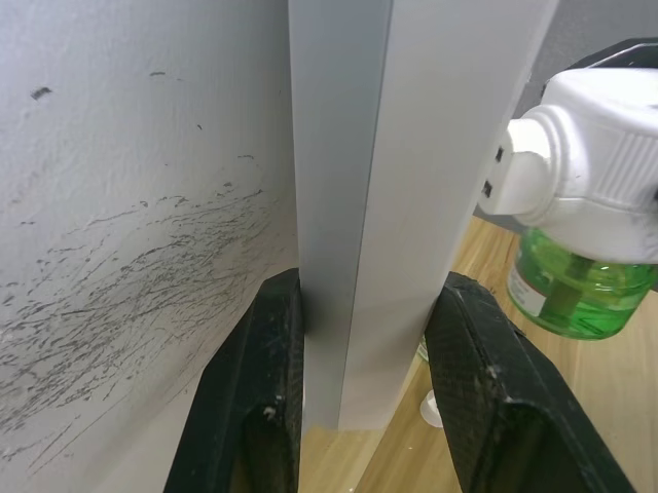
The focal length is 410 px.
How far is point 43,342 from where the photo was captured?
7.6 cm

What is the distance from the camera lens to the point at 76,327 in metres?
0.080

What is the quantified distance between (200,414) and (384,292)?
0.039 meters

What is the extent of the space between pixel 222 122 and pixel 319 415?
0.274 ft

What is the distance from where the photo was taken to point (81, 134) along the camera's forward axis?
6.3 cm

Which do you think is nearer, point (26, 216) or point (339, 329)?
point (26, 216)

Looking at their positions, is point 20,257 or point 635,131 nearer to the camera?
point 20,257

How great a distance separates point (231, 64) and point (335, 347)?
63 mm

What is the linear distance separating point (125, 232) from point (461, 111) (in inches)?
2.51

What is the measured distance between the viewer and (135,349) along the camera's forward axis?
9.6cm

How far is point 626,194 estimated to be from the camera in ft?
0.313

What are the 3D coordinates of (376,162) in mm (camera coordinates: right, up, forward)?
(7, 13, 63)

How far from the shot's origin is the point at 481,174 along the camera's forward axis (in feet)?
0.204

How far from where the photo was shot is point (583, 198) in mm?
100

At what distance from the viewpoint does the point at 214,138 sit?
0.262 feet

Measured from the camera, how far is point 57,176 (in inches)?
2.48

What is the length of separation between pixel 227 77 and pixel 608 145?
0.085 m

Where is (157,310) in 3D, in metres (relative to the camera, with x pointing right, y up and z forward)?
(-0.041, -0.016, 0.095)

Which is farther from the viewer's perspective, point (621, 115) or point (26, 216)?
point (621, 115)

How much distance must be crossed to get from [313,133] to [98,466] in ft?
0.351

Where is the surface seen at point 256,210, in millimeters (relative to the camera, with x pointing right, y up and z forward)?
(-18, 9, 100)
